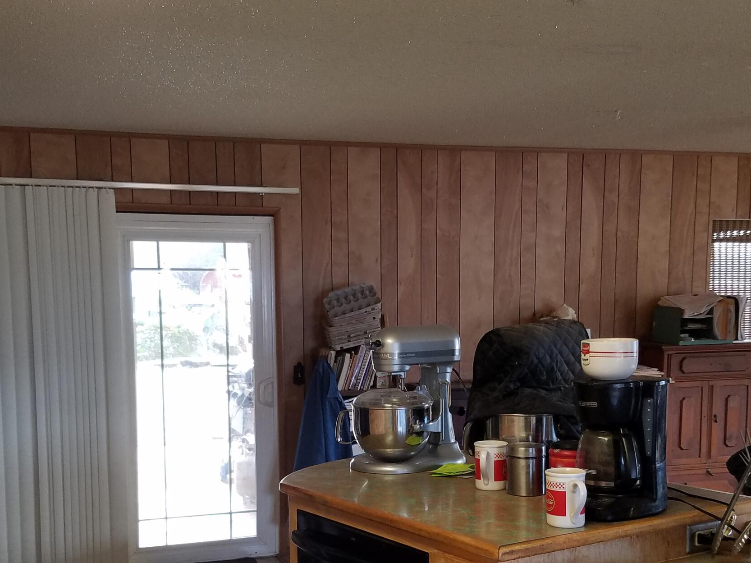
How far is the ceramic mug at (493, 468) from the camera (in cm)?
268.0
